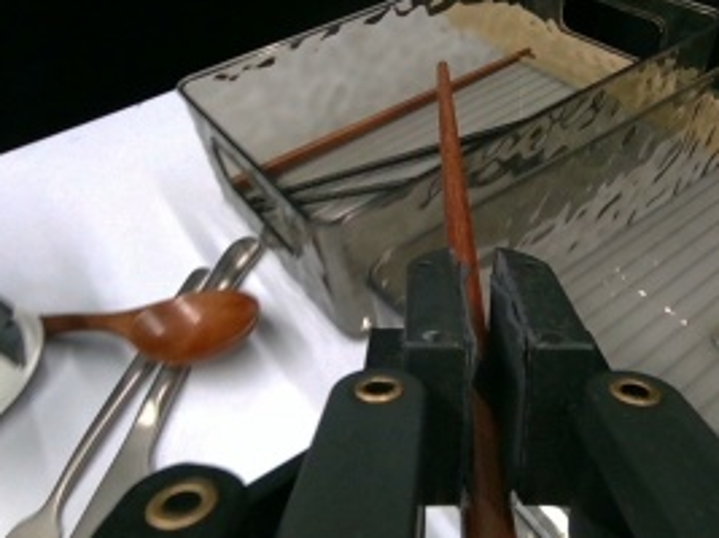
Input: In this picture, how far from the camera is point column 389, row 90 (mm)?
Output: The camera is 392 mm from point column 389, row 90.
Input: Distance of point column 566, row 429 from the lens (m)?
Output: 0.073 m from the camera.
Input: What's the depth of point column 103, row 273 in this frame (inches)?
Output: 13.3 in.
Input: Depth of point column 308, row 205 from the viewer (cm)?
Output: It's 34.6 cm away.
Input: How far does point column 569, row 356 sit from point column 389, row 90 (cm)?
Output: It's about 34.7 cm.
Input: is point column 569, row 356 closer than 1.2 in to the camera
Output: No
